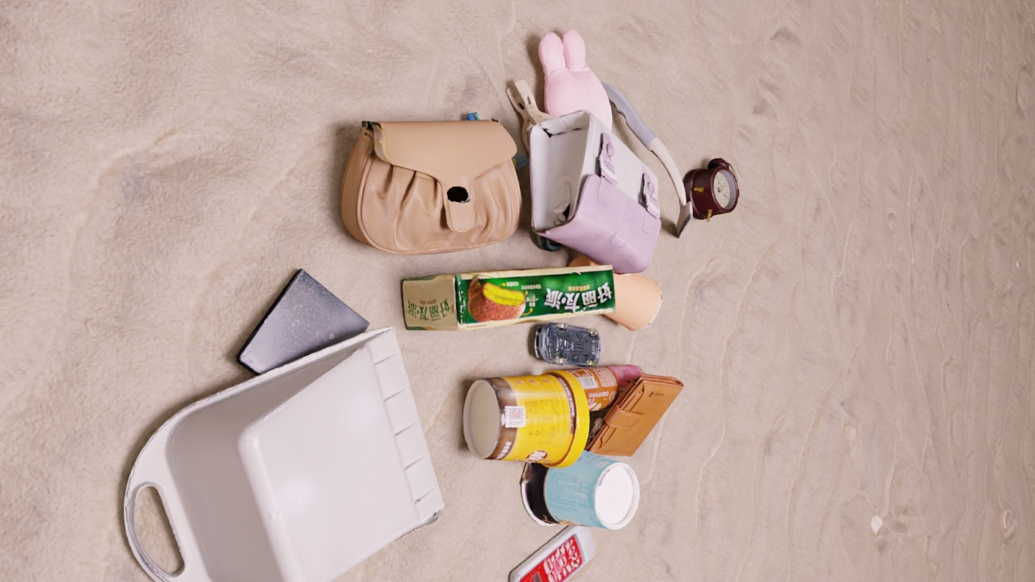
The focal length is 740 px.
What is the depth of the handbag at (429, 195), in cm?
81.8
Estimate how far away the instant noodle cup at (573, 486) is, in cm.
92.8
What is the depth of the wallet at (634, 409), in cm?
100.2
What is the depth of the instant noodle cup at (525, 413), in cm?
88.2
